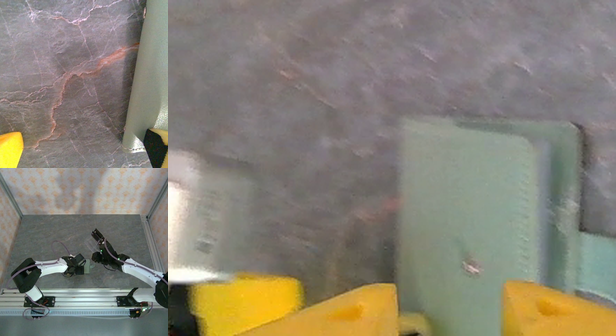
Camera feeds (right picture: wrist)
If the gripper moves 42 mm in the direction it points, is it still short of the sage-green card holder seen at x=475, y=231, or not? Yes or no? Answer: Yes.
You're trying to reach the sage-green card holder seen at x=475, y=231. Move left or right? Answer: Hmm, right.
